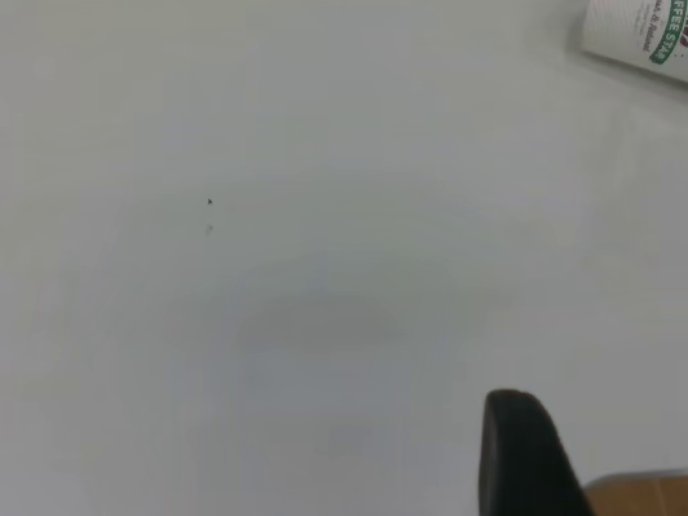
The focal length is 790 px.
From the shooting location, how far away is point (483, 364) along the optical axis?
0.49 metres

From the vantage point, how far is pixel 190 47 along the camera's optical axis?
0.61 m

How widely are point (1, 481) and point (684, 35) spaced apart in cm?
51.2

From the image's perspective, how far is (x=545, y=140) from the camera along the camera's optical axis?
1.864 ft

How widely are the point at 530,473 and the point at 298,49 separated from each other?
54.8 centimetres

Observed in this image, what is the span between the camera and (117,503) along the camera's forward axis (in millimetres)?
456

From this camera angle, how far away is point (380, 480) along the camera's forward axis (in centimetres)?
45.9

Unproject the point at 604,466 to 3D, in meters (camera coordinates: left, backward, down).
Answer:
(-0.150, -0.461, 0.120)

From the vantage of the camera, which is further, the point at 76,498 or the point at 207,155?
the point at 207,155

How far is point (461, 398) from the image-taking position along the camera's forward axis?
480mm

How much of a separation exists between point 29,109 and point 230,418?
11.27 inches

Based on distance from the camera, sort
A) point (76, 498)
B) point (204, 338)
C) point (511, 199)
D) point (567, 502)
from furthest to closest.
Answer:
point (511, 199) > point (204, 338) > point (76, 498) > point (567, 502)

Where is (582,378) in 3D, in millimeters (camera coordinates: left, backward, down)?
(-145, -486, 73)

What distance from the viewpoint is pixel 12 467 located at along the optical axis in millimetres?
466

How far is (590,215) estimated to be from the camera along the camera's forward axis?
21.22 inches

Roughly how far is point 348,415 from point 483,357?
0.09 meters

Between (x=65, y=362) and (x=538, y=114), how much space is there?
0.37 m

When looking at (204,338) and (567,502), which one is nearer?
(567,502)

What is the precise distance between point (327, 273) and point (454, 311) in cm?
8.6

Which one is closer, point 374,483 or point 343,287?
point 374,483

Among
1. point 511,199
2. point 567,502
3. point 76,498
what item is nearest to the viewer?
point 567,502

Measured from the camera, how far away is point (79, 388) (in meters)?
0.49

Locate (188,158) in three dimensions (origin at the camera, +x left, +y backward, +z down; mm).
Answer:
(111, -566, -71)
